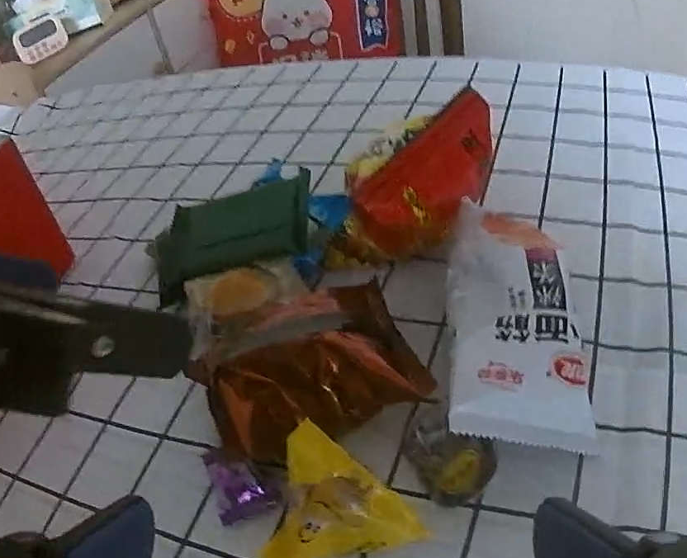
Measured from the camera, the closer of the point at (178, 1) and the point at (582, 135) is the point at (582, 135).
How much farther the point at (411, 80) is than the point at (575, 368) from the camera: 11.6 in.
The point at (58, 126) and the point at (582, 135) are 21.6 in apart.
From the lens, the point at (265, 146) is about 18.9 in away.
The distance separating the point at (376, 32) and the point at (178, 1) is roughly 14.1 in.
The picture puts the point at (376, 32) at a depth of 41.2 in.
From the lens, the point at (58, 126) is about 25.2 in away.
